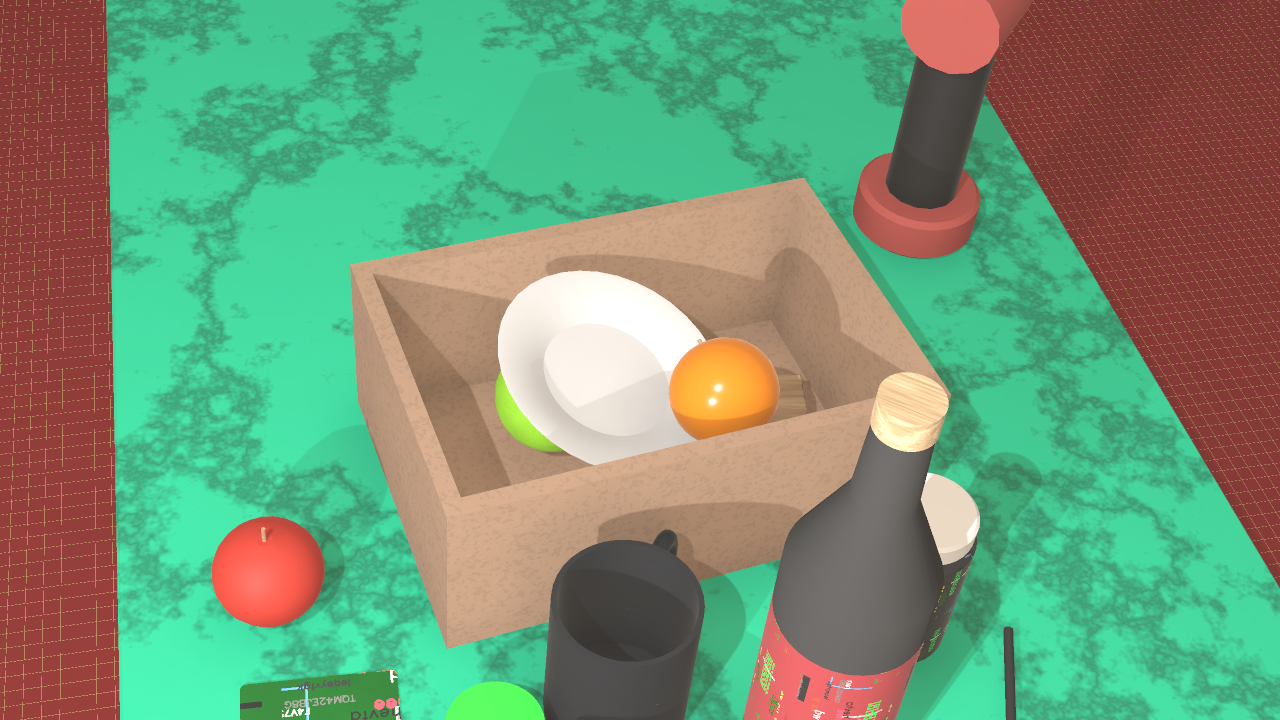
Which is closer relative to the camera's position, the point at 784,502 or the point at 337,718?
the point at 337,718

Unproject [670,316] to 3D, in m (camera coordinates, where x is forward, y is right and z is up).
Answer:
(1.023, 0.019, 0.027)

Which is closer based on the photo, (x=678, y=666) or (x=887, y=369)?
(x=678, y=666)

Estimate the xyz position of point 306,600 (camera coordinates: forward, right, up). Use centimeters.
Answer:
(92.2, -18.6, -13.4)

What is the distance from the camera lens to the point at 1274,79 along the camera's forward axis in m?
2.606

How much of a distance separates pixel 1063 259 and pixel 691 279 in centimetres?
31.1

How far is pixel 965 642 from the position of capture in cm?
97.7

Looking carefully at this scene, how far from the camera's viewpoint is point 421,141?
125.6cm

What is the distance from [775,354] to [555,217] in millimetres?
202

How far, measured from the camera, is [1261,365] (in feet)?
7.055

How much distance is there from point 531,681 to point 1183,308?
1.525 meters

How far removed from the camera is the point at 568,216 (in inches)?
47.66

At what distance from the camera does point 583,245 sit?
3.373 ft

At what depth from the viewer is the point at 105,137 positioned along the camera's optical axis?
2.272m

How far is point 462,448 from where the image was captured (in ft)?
3.426

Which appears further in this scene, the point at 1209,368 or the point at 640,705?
the point at 1209,368

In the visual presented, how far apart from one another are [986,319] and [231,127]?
57.8 centimetres
